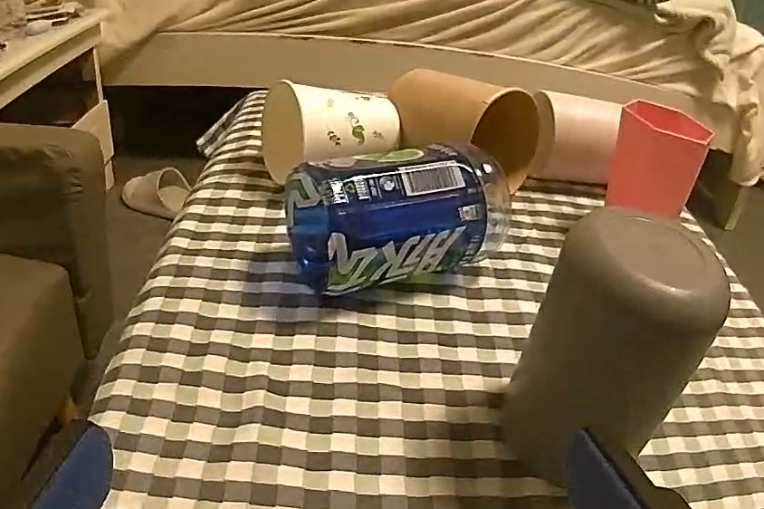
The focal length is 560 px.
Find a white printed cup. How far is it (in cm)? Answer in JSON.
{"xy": [329, 121], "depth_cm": 35.2}
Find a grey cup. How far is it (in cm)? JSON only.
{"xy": [614, 342], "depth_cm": 16.8}
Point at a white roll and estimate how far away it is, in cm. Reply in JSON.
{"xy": [579, 136], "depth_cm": 38.5}
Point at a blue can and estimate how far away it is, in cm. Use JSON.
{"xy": [398, 215], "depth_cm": 26.7}
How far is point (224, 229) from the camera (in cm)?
34.2
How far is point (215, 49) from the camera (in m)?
1.222
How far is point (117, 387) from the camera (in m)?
0.238
